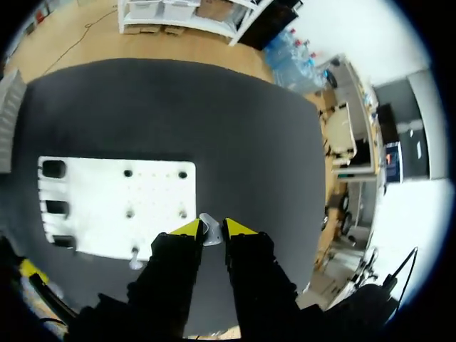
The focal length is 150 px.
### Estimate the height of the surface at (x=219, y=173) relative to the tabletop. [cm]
Approximately 0.0 centimeters

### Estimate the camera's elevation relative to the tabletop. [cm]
Approximately 22.3 centimeters

